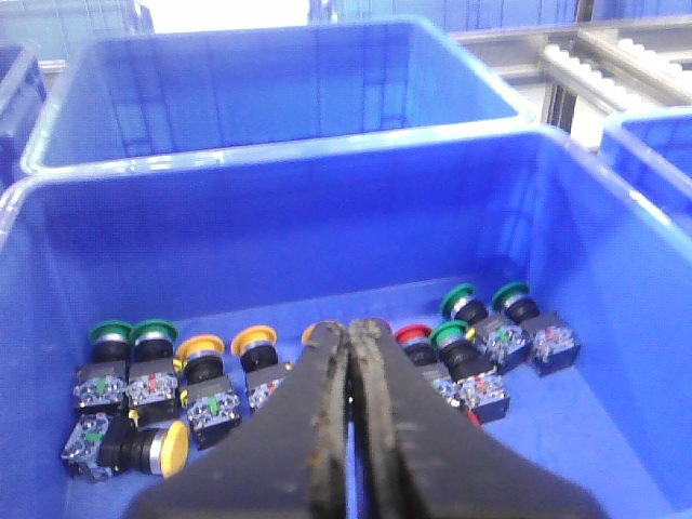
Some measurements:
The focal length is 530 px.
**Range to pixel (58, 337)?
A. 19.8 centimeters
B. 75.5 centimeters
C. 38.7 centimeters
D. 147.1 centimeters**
C. 38.7 centimeters

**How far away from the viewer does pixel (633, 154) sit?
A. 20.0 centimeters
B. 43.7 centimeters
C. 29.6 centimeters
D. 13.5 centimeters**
B. 43.7 centimeters

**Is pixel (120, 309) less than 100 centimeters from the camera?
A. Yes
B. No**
A. Yes

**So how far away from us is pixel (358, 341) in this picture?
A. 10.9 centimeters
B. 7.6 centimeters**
A. 10.9 centimeters

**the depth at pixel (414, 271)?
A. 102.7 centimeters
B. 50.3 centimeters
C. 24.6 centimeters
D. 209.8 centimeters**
B. 50.3 centimeters

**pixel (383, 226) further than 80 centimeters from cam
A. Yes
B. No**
B. No

